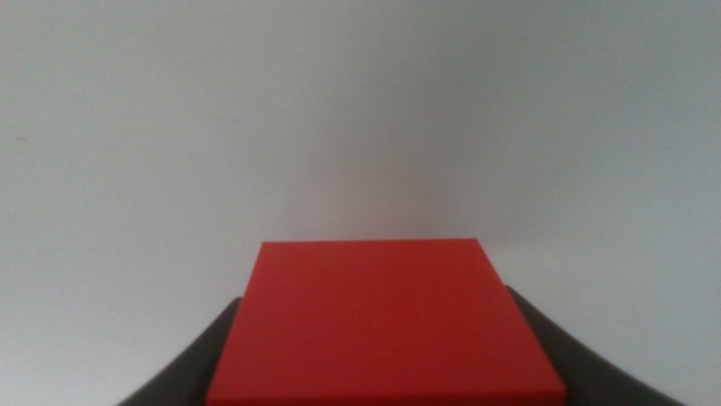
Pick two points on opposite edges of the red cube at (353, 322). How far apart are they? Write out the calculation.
Physical size ≈ 5.6 cm
Edges: (233, 322), (526, 322)
Apparent size = 526 − 233 = 293 px
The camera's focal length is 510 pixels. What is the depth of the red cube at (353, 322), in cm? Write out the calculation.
Depth = focal length × physical size ÷ apparent size = 510 × 5.6 ÷ 293 = 9.7 cm
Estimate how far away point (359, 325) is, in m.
0.094
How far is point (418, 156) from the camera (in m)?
0.150
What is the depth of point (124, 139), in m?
0.143
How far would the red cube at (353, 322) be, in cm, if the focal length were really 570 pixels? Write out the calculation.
Depth = focal length × physical size ÷ apparent size = 570 × 5.6 ÷ 293 = 10.9 cm
